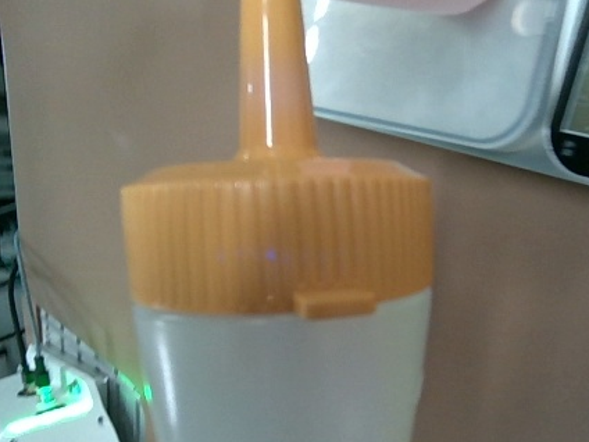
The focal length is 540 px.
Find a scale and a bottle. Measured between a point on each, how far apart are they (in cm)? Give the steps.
Scale: pixel (581, 74), depth ≈ 20.5 cm
Bottle: pixel (281, 257), depth ≈ 7.6 cm
Gap across the image ≈ 12.6 cm
Depth gap = 20.5 - 7.6 = 12.9 cm
Straight-line distance = sqrt(gap across the image^2 + depth gap^2) = sqrt(12.6^2 + 12.9^2) = 18.0 cm
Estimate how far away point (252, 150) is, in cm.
8.8
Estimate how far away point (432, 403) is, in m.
0.307
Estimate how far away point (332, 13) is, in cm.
25.1
